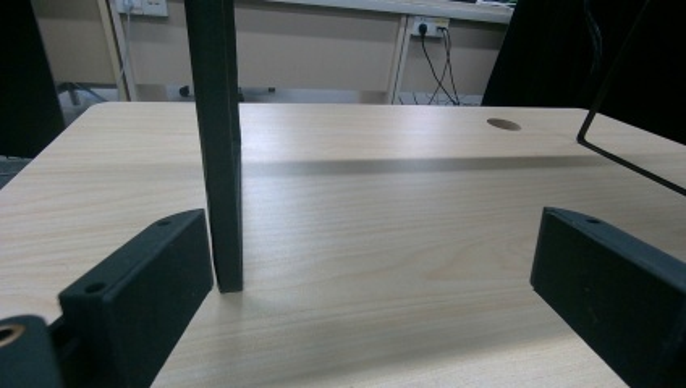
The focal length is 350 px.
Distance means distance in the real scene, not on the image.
Input: How much is the distance from point (403, 282) to point (531, 340)?
Output: 6.8 cm.
Input: How much is the distance from point (450, 341) to point (327, 283)?
Output: 6.9 cm.
Input: How much is the distance from point (272, 191) to point (303, 144)?
Output: 9.5 cm.
